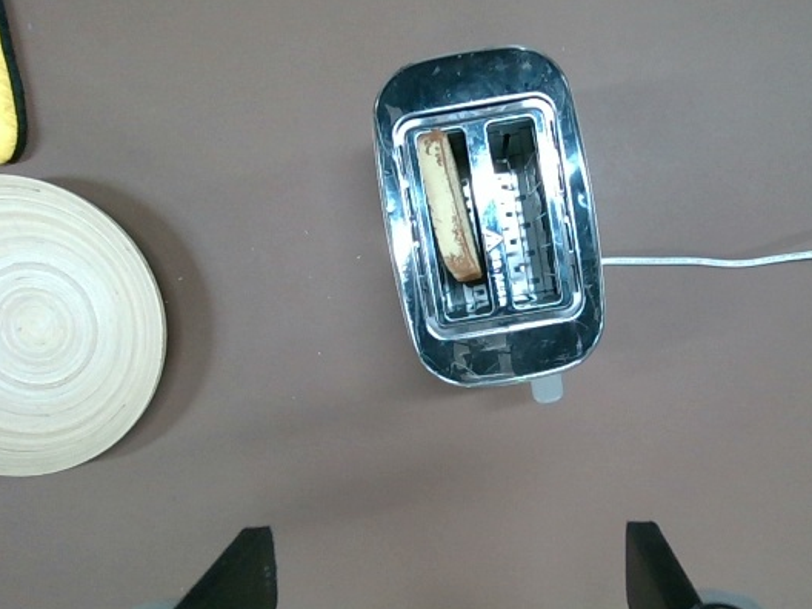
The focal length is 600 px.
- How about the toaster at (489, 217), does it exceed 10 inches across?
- No.
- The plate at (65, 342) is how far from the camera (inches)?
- 24.3 inches.
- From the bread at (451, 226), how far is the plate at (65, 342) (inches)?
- 18.5 inches.
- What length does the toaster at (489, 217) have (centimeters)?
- 24.4 centimeters.
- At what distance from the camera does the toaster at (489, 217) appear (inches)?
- 17.4 inches.
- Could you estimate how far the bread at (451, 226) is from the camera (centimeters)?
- 42.2 centimeters.
